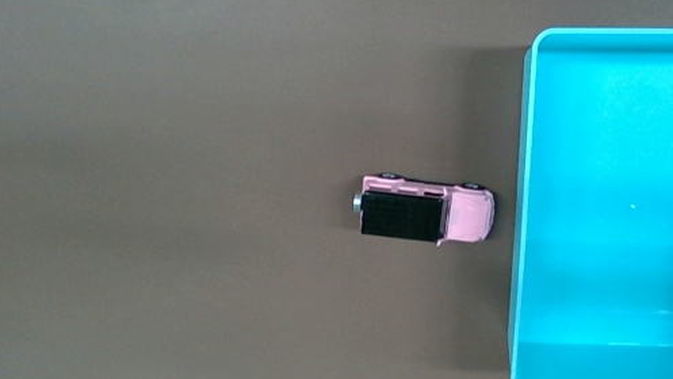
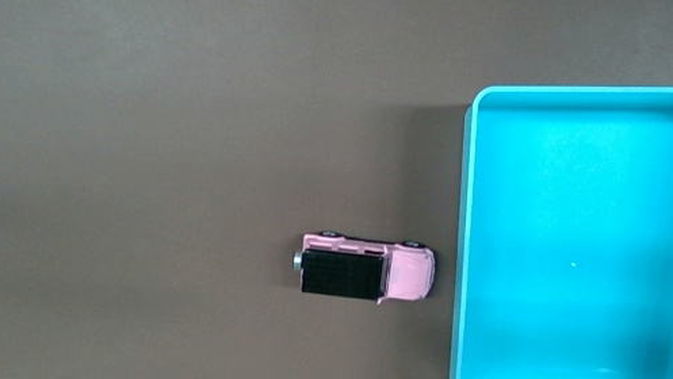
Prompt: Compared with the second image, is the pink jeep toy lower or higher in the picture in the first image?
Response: Higher.

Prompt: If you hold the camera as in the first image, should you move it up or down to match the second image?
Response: Up.

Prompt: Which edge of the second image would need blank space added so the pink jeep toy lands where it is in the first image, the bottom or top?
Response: Bottom.

